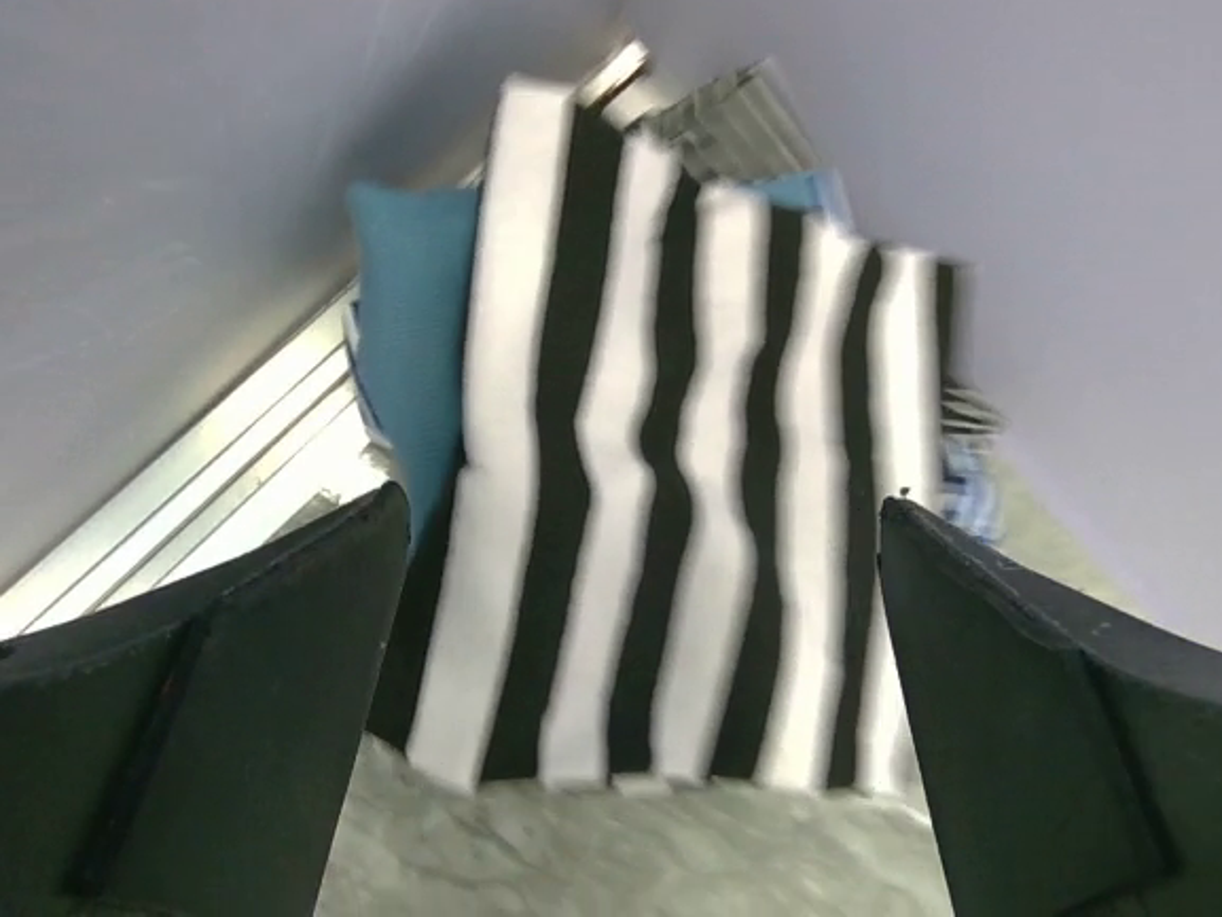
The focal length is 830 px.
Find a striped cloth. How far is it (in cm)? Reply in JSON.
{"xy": [704, 371], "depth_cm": 25.8}
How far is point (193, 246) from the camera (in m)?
0.209
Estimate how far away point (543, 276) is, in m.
0.231
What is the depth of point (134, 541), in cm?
28.9
